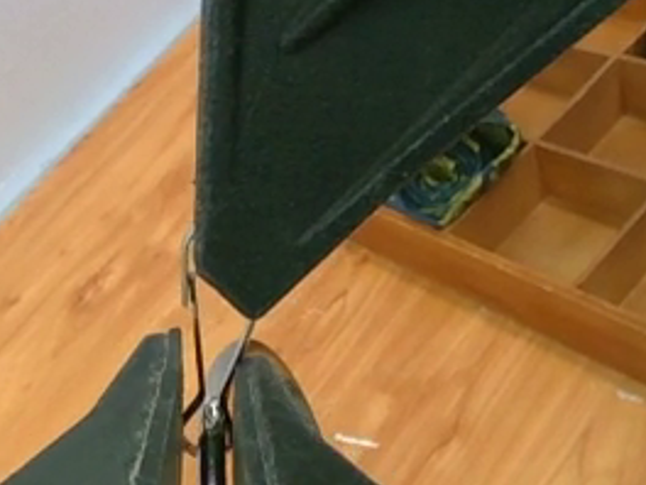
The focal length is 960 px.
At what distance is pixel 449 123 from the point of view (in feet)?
0.427

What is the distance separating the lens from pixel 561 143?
604mm

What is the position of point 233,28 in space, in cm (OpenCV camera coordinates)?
(-1.2, -2.7, 12.2)

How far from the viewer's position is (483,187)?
1.848ft

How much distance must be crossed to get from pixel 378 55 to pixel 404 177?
0.67 inches

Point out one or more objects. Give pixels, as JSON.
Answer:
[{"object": "keyring", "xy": [216, 383]}]

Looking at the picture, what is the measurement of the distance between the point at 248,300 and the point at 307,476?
0.042 m

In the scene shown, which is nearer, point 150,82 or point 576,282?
point 576,282

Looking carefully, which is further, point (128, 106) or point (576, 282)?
point (128, 106)

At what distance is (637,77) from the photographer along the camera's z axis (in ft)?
2.012

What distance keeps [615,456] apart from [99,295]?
0.375 m

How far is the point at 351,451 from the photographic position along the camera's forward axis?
1.746 ft

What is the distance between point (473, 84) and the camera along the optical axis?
0.424 ft

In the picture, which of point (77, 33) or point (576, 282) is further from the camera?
point (77, 33)

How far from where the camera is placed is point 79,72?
854 mm

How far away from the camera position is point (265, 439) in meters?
0.103

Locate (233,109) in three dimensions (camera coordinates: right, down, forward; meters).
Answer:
(-0.012, -0.017, 0.124)

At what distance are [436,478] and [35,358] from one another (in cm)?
31.0
